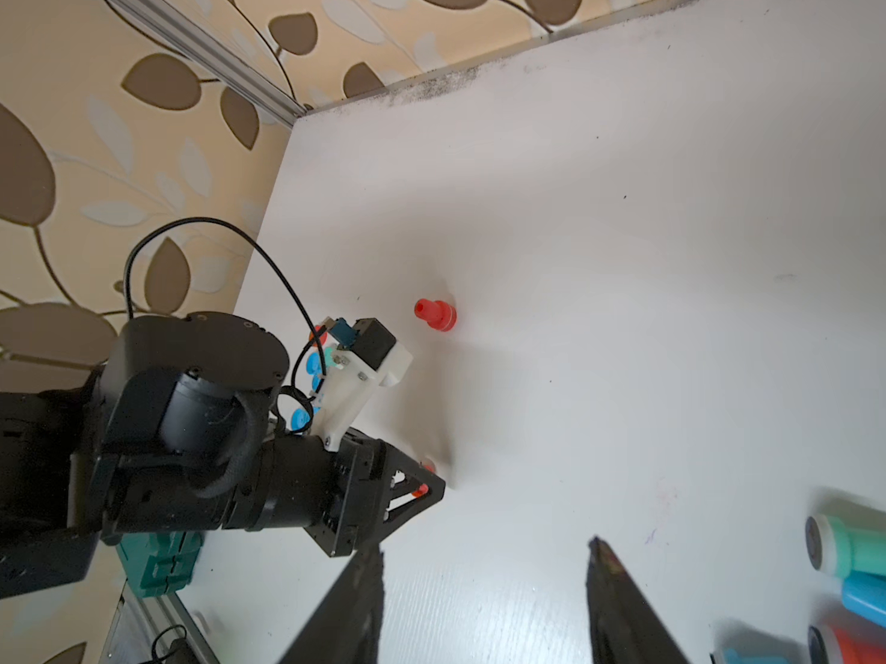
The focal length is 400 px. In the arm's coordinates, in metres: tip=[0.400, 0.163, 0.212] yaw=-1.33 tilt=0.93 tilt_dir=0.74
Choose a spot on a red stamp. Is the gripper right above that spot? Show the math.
Red stamp: pixel (436, 314)
Going straight down, the gripper lands at: (658, 516)
Gap right in the image ≈ -0.168 m
Gap up in the image ≈ 0.155 m
Image right, in the arm's axes = (cos(yaw), sin(yaw)) = (cos(-1.33), sin(-1.33)) = (0.238, -0.971)
Image up, in the arm's axes = (-sin(yaw), cos(yaw)) = (0.971, 0.238)
Move = gap right * image right + gap up * image up = -0.168 * (0.238, -0.971) + 0.155 * (0.971, 0.238) = (0.111, 0.200) m
New position = tip + move = (0.400, 0.163) + (0.111, 0.200) = (0.511, 0.363) m
Length of the move = sqrt(0.111^2 + 0.200^2) = 0.229 m
Lined up (within 0.02 m)? 0.229 >= 0.02, so no
